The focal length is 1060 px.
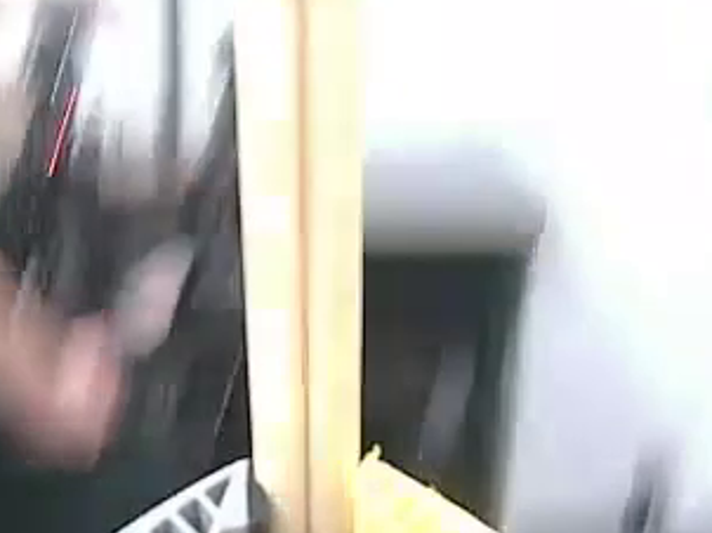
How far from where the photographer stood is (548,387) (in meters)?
1.72

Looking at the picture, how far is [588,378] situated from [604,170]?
0.33 m

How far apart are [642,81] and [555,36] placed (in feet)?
0.57

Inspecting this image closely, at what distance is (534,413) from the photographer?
68.29 inches

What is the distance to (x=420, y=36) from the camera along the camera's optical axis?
1761 millimetres

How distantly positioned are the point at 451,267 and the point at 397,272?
8.4cm

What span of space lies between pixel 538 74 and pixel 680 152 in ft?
0.94

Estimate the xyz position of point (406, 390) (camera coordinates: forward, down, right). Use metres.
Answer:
(1.719, 0.201, 0.082)

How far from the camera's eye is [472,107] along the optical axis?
1.76 meters

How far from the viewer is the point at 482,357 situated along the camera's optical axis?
169.9 centimetres

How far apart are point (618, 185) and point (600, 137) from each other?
80 mm

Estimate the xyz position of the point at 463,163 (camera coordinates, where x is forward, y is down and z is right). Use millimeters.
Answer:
(1817, -174, 183)

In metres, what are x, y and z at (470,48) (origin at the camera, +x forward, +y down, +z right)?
(1.749, -0.354, 0.186)

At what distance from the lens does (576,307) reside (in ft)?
5.56

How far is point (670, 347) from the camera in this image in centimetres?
156.8

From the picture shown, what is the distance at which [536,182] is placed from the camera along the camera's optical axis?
1725 mm

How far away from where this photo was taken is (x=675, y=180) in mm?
1525
